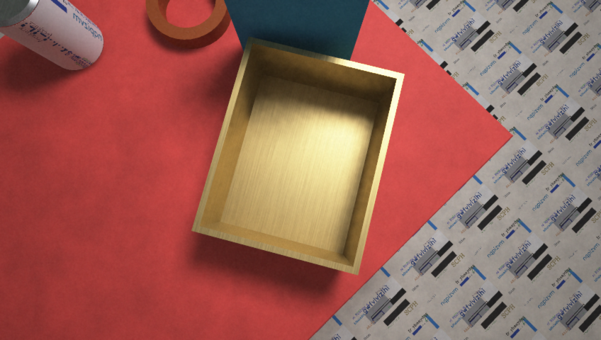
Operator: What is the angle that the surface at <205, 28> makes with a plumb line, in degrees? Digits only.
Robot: 89
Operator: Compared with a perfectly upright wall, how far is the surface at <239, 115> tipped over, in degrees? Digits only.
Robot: 0
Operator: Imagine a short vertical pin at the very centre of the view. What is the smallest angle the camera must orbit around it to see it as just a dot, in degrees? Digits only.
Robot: 6
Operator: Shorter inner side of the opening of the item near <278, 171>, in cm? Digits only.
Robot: 15.9
